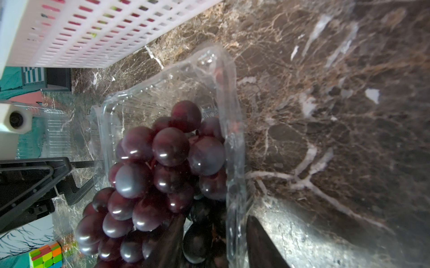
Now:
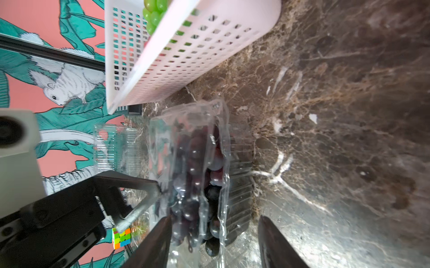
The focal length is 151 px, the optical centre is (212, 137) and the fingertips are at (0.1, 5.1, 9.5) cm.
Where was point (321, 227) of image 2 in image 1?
[374, 250]
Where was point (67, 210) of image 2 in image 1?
out of view
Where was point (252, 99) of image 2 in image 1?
[264, 67]
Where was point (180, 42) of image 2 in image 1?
out of view
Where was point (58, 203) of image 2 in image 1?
out of view
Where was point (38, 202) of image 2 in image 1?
out of view
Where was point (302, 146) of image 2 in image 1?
[350, 137]
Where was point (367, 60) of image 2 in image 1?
out of view
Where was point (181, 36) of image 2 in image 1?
out of view
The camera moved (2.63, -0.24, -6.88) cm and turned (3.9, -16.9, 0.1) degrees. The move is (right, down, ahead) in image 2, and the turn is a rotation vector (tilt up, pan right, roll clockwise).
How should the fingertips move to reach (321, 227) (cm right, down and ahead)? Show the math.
Same point in image 1: (374, 250)
Lens distortion: small
Corrected for the turn = (374, 250) rotated by (-3.9, 16.9, -0.1) degrees = (546, 341)
Parallax in x = 546 − 321 = 225 px
Pixels from centre = 546 − 212 = 334 px
Depth = (focal length × move right − pixels from centre × move ahead) / parallax = (151 × 2.63 − 334 × (-6.88)) / 225 = (397.13 − (-2297.92)) / 225 = 2695.05 / 225 = 12.0 cm
Right of the camera ≈ 8.7 cm
Down from the camera ≈ 6.7 cm
From the fingertips = (right, down, depth) − fingertips = (8.7, 6.7, 12.0) − (0.1, 5.1, 9.5) = (8.6, 1.6, 2.5) cm
If I closed now, would that point be between the fingertips? no
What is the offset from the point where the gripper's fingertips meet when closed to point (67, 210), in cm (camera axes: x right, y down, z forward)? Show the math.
Same point in image 1: out of view, so can't triangulate
Depth by eye ≈ 13.2 cm
Right of the camera ≈ -12.7 cm
Down from the camera ≈ 6.0 cm
From the fingertips = (right, down, depth) − fingertips = (-12.7, 6.0, 13.2) − (0.1, 5.1, 9.5) = (-12.8, 0.9, 3.7) cm
If I closed now, would that point be between the fingertips? no
